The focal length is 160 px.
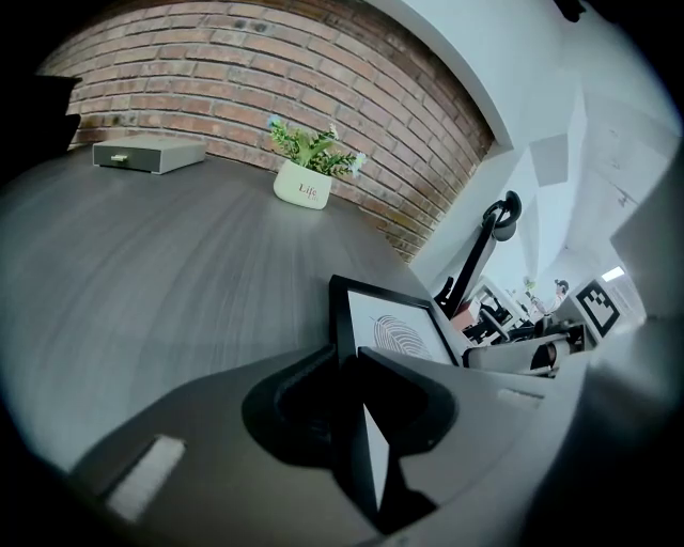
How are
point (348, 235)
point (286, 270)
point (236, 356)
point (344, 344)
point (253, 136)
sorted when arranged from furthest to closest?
point (253, 136) → point (348, 235) → point (286, 270) → point (344, 344) → point (236, 356)

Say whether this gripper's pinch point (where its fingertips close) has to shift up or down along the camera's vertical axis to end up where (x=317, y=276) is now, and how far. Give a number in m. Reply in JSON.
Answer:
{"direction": "up", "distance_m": 0.047}

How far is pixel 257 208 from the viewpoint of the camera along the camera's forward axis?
0.228 metres

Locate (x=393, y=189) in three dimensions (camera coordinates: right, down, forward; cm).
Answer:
(20.1, -33.3, 60.8)

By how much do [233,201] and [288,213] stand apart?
92mm

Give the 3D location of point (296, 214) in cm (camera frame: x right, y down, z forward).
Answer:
(-8.8, -10.3, 28.0)

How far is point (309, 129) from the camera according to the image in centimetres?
39.8

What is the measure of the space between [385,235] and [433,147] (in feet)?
1.450

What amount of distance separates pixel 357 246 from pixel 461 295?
0.449 m

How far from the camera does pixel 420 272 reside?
0.873 metres

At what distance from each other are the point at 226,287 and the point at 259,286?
0.027m

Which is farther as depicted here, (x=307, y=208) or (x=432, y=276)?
(x=432, y=276)

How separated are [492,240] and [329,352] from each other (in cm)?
80.0

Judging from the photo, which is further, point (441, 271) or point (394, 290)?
point (441, 271)

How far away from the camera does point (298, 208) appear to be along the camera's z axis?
12.06 inches

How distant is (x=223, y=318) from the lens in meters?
0.093

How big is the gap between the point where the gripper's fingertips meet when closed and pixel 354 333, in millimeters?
14

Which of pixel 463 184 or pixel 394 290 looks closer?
pixel 394 290

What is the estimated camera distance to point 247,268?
0.445 ft

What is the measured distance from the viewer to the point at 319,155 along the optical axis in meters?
0.303

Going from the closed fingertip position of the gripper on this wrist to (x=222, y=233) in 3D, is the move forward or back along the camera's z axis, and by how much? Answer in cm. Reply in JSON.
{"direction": "forward", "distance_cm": 4.2}

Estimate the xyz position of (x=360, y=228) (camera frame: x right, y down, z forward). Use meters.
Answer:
(0.040, -0.106, 0.394)

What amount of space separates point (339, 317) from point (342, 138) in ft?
1.848

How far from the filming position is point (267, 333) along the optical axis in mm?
102

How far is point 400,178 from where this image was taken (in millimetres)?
583

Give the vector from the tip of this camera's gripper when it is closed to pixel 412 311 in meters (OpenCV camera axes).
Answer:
(0.065, -0.009, 0.055)

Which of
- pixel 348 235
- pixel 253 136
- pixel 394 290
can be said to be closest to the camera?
pixel 394 290
